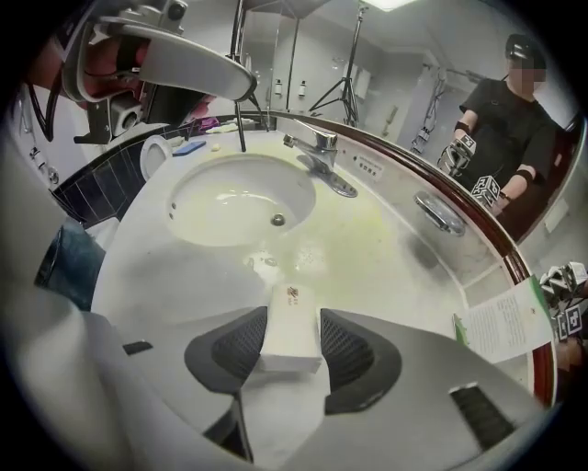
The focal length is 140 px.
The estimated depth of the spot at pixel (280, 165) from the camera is 17 inches.
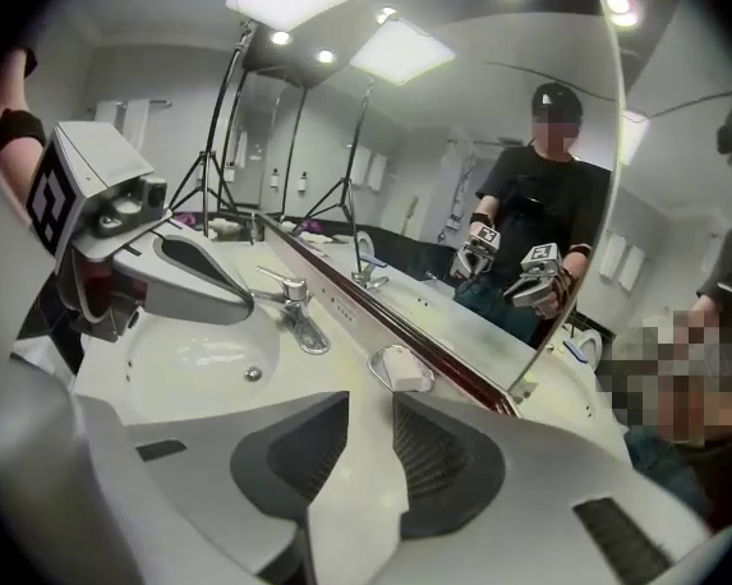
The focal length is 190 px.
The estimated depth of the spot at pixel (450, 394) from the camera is 11 inches.
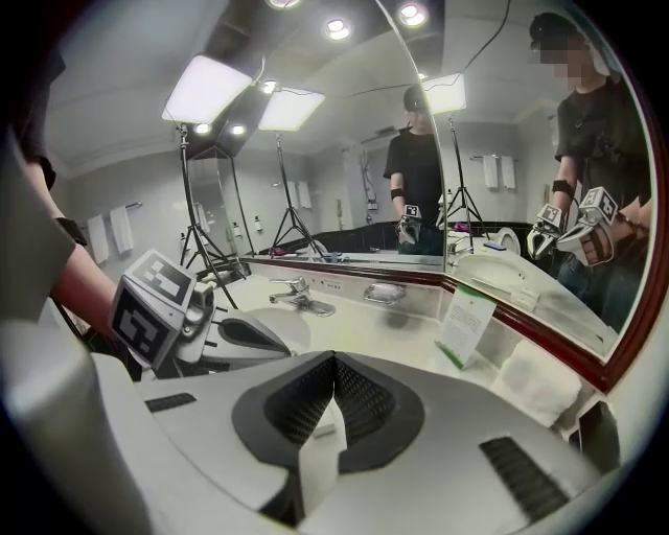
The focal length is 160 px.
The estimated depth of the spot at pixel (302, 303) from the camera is 23 inches.
